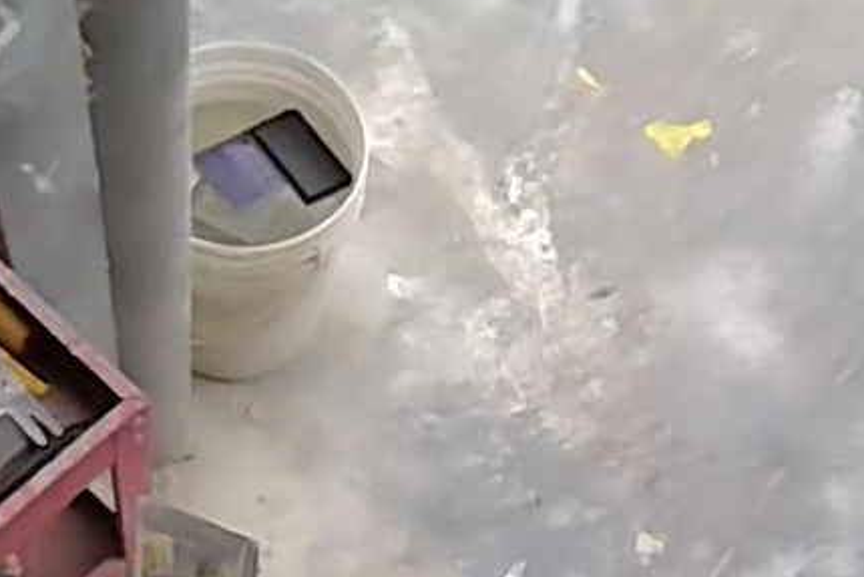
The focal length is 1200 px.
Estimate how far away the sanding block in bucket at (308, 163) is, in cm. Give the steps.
Edges: (273, 117), (333, 195)
True size: about 12.5 cm
Size in the image = sqrt((333 - 273)^2 + (195 - 117)^2) = 98 px
Depth = focal length * true size / size in the image = 1200 * 12.5 / 98 = 153.1 cm
